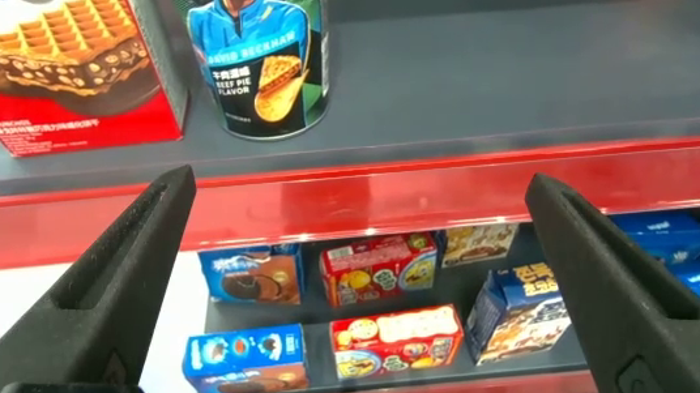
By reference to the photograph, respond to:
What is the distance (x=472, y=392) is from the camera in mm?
539

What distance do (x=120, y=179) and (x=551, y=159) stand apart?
226mm

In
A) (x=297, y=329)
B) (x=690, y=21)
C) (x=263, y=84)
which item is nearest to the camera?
(x=263, y=84)

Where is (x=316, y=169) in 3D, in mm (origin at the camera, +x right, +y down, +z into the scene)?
(-17, -14, 224)

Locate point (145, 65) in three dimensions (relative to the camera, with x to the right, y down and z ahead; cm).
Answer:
(-9.6, -6.1, 19.5)

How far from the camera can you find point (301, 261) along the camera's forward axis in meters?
0.558

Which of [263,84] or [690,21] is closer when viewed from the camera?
[263,84]

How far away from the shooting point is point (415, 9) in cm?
32.1

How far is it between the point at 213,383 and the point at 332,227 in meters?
0.333

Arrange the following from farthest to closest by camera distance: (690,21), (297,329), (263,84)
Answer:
(297,329)
(690,21)
(263,84)

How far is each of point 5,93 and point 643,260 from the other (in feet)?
0.831

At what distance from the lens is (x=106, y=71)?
192 mm

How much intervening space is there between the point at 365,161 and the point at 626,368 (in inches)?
6.32

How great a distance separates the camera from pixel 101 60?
18.8 centimetres

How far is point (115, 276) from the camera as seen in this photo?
0.274 ft

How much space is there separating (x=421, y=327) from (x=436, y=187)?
0.307 metres

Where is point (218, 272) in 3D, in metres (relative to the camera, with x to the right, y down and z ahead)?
(-0.174, 0.101, 0.554)

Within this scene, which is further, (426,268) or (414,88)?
(426,268)

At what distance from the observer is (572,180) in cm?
23.3

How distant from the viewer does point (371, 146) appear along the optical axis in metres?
0.226

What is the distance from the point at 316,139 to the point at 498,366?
0.448 meters

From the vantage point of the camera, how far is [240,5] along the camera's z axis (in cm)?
18.0
